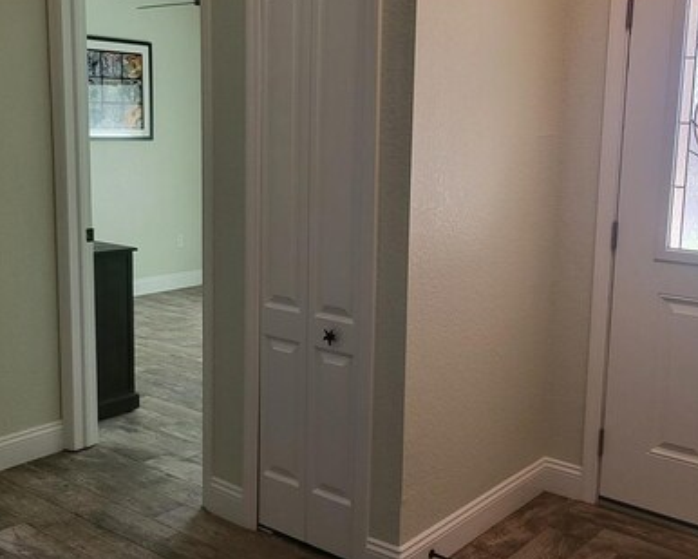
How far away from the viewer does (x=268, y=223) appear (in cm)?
282

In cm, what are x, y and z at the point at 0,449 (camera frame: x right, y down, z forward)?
(-144, 70, 349)

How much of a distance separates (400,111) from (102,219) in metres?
4.71

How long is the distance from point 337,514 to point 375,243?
3.04 feet

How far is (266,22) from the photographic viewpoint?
2.70 meters

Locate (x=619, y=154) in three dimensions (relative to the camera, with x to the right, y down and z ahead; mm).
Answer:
(985, -456, 3056)

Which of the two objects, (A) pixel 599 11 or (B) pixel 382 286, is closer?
(B) pixel 382 286

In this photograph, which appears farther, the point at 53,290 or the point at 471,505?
the point at 53,290

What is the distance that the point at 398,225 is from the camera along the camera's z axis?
8.25 ft

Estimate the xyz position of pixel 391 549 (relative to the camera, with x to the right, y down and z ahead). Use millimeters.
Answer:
(133, 845, 2670)

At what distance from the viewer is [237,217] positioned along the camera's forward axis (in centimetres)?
290

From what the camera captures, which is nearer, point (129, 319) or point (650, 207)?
point (650, 207)

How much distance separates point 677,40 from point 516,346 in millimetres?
1211

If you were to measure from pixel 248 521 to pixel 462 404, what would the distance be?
0.88 m

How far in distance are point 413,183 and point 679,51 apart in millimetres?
1138

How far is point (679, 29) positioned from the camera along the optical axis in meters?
2.87

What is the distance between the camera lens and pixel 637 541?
119 inches

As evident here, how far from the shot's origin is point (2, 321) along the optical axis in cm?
344

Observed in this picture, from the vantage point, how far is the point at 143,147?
689 centimetres

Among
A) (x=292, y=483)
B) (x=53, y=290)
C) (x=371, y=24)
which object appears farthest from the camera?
(x=53, y=290)

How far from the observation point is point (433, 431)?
2.74 meters

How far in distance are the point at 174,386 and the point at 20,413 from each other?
3.93ft

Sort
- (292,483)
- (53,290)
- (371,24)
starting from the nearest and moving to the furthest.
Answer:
(371,24) < (292,483) < (53,290)
